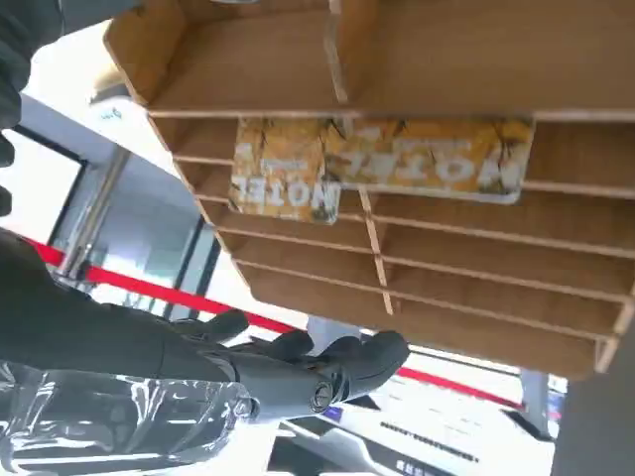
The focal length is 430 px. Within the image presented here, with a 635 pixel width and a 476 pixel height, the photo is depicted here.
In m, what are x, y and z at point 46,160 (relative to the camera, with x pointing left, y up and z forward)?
(1.764, 0.507, 2.707)

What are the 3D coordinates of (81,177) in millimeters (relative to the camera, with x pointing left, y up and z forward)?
(1644, 426, 2920)

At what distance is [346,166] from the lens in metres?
0.136

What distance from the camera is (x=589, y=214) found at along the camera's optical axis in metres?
0.162

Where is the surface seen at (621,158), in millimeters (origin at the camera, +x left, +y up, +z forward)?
(-98, 26, 141)

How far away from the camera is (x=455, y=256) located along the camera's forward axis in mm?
197

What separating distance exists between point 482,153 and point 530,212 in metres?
0.060

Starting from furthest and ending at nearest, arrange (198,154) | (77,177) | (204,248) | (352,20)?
(204,248) > (77,177) > (198,154) > (352,20)

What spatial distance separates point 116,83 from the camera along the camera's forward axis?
1.138 feet

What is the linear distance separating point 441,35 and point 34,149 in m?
3.152

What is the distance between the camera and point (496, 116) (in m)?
0.132

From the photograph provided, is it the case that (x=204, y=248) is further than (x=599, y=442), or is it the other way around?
(x=204, y=248)

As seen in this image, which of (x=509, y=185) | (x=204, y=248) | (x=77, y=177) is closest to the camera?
(x=509, y=185)

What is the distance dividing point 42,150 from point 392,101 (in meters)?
3.162

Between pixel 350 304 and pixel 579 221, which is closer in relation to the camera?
pixel 579 221

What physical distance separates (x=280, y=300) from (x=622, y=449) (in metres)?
0.229

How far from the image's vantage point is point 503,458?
21.298 feet

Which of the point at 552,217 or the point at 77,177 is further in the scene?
the point at 77,177

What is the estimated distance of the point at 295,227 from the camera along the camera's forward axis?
231mm

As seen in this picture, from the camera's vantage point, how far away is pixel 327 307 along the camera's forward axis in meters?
0.275

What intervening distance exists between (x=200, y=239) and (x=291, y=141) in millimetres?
4014

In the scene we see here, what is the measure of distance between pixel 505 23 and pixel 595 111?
0.046 m

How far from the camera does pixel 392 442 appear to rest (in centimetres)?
732.6
